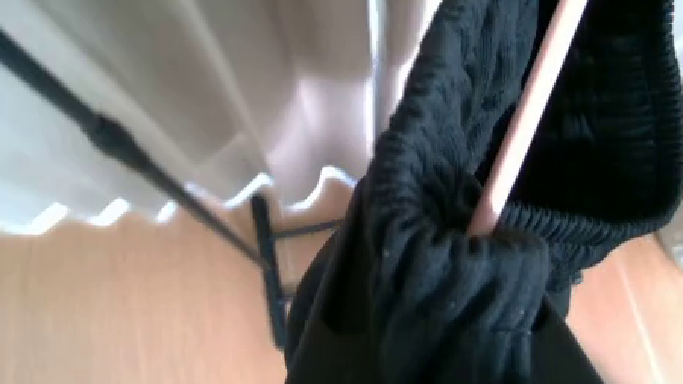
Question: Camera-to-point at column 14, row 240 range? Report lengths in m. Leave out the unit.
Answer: 1.41

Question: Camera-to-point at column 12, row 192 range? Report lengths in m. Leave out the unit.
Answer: 1.20

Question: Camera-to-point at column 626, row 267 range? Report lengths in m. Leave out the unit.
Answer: 1.26

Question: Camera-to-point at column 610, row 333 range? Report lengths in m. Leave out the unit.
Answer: 1.21

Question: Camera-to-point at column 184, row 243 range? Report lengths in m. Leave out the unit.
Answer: 1.37

